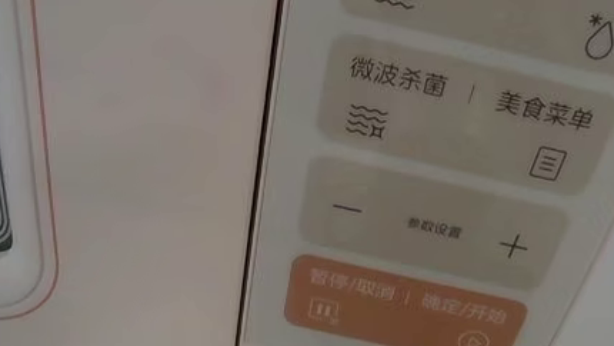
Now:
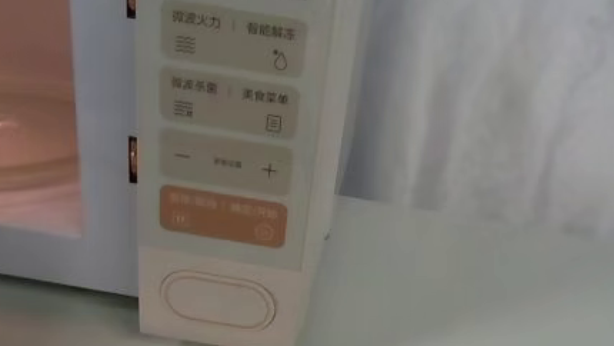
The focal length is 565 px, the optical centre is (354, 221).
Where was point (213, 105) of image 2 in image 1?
[430, 118]
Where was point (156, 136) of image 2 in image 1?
[302, 169]
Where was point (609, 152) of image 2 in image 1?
out of view
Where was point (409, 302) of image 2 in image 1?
out of view
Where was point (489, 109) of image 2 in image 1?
out of view
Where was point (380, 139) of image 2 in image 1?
hidden
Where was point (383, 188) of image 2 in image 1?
hidden
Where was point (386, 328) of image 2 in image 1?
out of view
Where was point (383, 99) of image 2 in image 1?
hidden
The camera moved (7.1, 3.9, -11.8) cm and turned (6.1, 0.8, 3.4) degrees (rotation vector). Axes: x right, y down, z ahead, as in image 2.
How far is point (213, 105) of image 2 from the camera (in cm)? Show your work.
In image 1: (430, 118)
Lens distortion: small
Without the rotation = (430, 118) rotated by (-6.1, -0.8, -3.4) degrees = (417, 175)
Parallax in x = 417 − 213 = 204 px
Pixels from centre = 417 − 354 = 63 px
Depth = (focal length × move right − pixels from centre × move ahead) / parallax = (565 × 7.1 − 63 × (-11.8)) / 204 = (4011.5 − (-743.4)) / 204 = 4754.9 / 204 = 23.3 cm
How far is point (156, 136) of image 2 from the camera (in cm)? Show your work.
In image 1: (302, 169)
Lens distortion: small
Without the rotation = (302, 169) rotated by (-6.1, -0.8, -3.4) degrees = (293, 233)
Parallax in x = 293 − 156 = 137 px
Pixels from centre = 293 − 354 = -61 px
Depth = (focal length × move right − pixels from centre × move ahead) / parallax = (565 × 7.1 − (-61) × (-11.8)) / 137 = (4011.5 − 719.8) / 137 = 3291.7 / 137 = 24.0 cm
